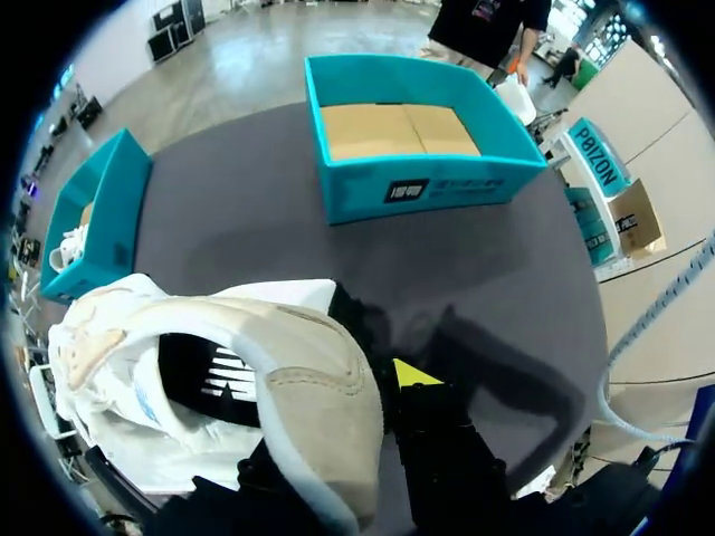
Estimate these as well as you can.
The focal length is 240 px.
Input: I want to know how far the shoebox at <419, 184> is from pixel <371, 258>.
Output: The shoebox at <419, 184> and pixel <371, 258> are 5.0 inches apart.
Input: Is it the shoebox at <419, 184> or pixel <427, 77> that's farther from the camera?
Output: Seen from the camera, of the shoebox at <419, 184> and pixel <427, 77> the further one is pixel <427, 77>.
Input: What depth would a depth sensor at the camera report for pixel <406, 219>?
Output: Seen from the camera, pixel <406, 219> lies at a depth of 14.7 inches.
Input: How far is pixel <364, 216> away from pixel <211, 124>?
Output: A string stretched from pixel <364, 216> to pixel <211, 124> would measure 17.8 inches.
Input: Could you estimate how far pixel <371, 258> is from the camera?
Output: The camera is separated from pixel <371, 258> by 13.7 inches.
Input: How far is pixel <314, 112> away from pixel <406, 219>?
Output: The straight-line distance between pixel <314, 112> and pixel <406, 219> is 8.6 inches.
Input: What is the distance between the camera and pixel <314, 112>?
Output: Pixel <314, 112> is at a depth of 9.2 inches.
